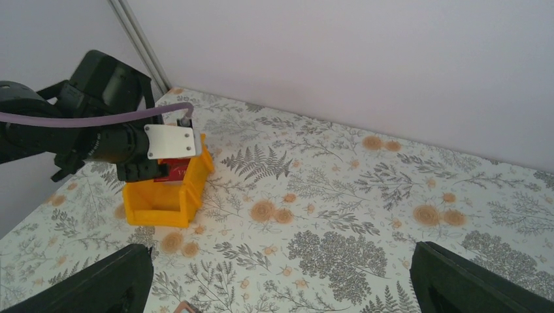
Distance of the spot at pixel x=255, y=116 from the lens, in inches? Roughly 27.3 in from the viewpoint.
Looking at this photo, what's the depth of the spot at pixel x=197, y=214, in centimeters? I'd say 53.3 cm.
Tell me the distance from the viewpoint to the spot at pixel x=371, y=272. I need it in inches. Maybe 16.5 in.
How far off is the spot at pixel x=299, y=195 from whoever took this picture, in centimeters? I'd say 52.5 cm.
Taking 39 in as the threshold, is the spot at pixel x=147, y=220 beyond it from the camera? Nope.
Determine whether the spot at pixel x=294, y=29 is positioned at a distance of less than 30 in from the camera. Yep.
